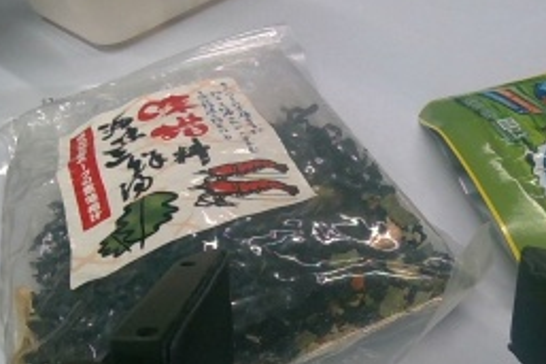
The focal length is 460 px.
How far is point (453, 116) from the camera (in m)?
0.229
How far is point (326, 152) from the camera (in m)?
0.212
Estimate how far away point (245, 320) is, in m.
0.155
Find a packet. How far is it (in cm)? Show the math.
Pixel: (200, 156)
Opposite edges: (0, 307), (379, 169)
Span in pixels = sqrt((379 - 0)^2 + (307 - 169)^2) = 403 px
Actual span ≈ 17.2 cm
Distance = focal length * actual span / span in pixels = 460 * 17.2 / 403 = 19.6 cm
